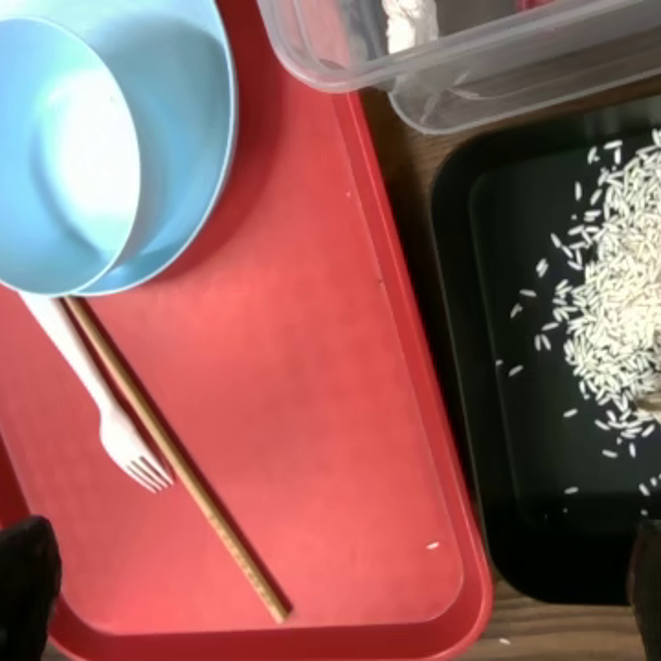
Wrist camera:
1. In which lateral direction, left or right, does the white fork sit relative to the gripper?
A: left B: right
A
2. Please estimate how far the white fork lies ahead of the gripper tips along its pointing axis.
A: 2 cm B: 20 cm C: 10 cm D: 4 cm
B
